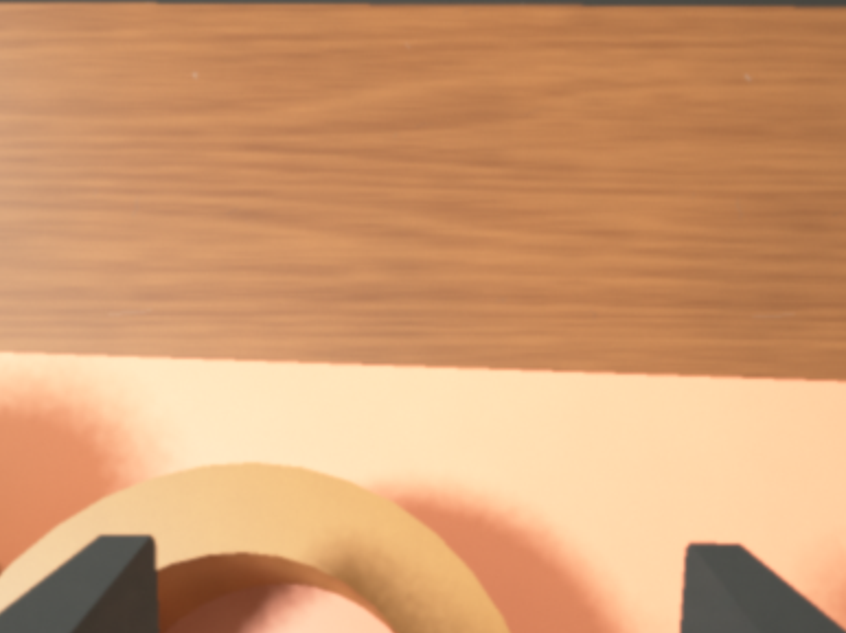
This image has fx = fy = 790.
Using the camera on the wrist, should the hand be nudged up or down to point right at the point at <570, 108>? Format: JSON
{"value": "up"}
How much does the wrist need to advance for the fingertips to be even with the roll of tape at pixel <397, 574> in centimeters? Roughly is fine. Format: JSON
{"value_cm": 3}
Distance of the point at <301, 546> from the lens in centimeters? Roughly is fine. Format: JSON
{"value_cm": 15}
